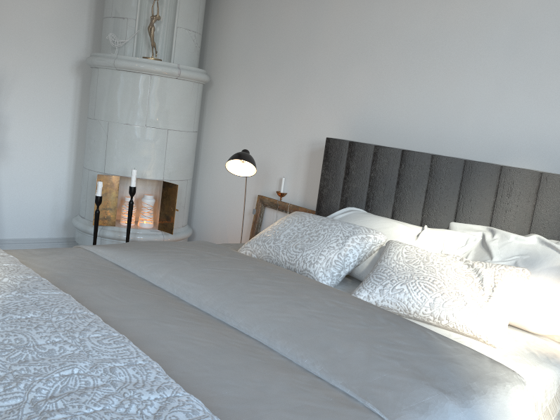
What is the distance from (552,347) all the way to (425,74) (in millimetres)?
1486

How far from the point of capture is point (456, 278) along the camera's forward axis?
201 cm

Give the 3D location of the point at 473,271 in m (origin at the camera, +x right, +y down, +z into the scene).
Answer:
(0.64, 0.20, 2.04)

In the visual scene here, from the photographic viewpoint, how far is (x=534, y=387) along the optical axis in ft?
5.38

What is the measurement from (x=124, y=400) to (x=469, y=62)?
2248mm

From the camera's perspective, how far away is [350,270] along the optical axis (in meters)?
2.28

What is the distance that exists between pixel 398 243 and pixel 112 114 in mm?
2230

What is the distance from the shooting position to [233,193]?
161 inches

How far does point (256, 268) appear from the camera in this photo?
6.72 feet

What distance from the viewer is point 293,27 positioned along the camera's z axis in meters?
3.65

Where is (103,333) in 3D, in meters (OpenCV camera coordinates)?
(-0.38, 0.26, 1.35)

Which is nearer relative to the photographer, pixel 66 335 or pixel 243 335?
pixel 66 335

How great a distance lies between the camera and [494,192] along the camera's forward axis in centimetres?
249

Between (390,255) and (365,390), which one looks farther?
(390,255)

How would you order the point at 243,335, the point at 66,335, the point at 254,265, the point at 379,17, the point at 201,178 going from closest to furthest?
the point at 66,335
the point at 243,335
the point at 254,265
the point at 379,17
the point at 201,178

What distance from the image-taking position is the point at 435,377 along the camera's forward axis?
4.84 ft

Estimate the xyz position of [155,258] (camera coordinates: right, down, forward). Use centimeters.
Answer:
(-42, 16, 209)

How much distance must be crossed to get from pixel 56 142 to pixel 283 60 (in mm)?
1659

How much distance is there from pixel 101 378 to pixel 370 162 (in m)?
2.06

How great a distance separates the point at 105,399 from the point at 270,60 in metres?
3.01

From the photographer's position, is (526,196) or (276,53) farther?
(276,53)

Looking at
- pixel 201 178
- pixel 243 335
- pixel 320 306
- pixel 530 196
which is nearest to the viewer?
pixel 243 335

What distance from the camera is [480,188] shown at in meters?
2.53
